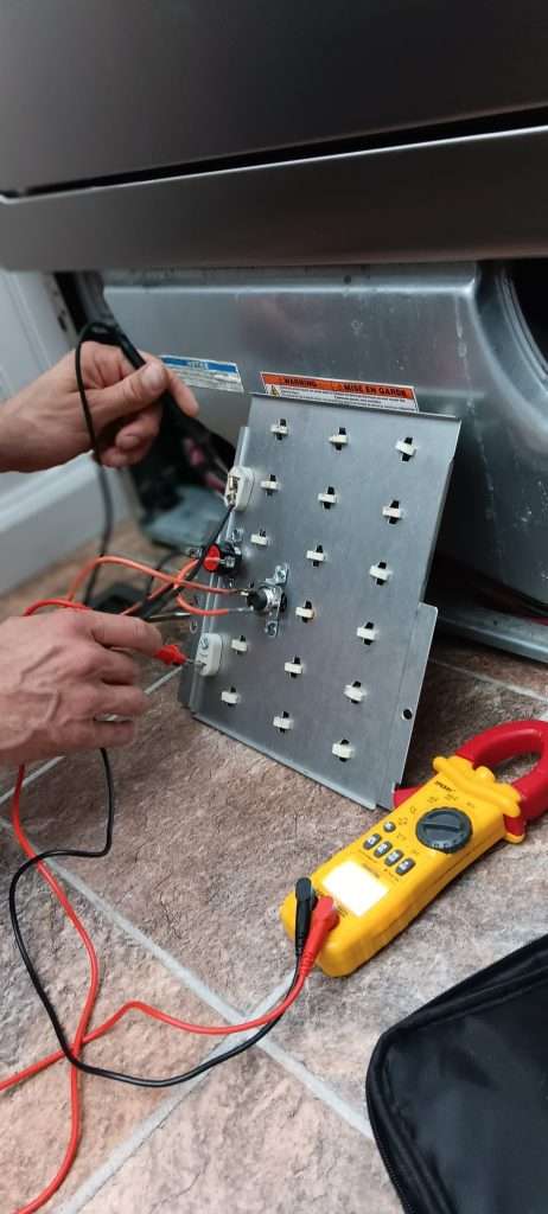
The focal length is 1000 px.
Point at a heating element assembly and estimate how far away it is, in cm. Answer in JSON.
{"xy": [327, 589], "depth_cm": 71.0}
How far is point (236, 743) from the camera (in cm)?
77.7
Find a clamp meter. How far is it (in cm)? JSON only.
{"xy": [409, 858], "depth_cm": 59.3}
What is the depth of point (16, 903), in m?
0.70
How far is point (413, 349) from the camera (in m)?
0.67
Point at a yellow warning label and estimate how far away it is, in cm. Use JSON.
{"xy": [341, 391], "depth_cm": 72.9}
